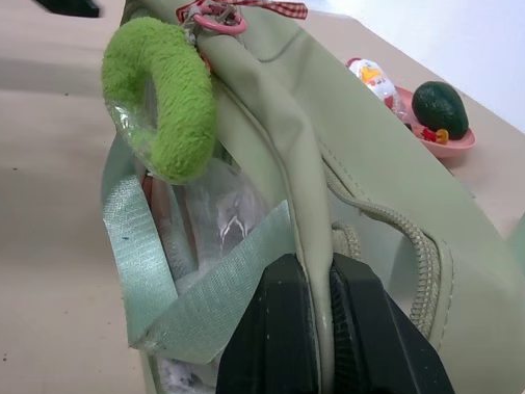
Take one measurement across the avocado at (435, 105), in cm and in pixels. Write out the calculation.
Physical size ≈ 8.0 cm
Edges: (413, 94), (468, 121)
Size in the image = √((468 - 413)² + (121 - 94)²) = 61 px
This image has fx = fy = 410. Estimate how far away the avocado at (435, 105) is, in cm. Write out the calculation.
Distance = focal length · physical size / size in the image = 410 · 8.0 / 61 = 53.8 cm
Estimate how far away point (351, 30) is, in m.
0.861
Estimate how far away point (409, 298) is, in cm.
9.8
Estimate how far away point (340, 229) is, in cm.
10.7
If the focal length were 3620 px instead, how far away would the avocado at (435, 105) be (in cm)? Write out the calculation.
Distance = focal length · physical size / size in the image = 3620 · 8.0 / 61 = 474.8 cm
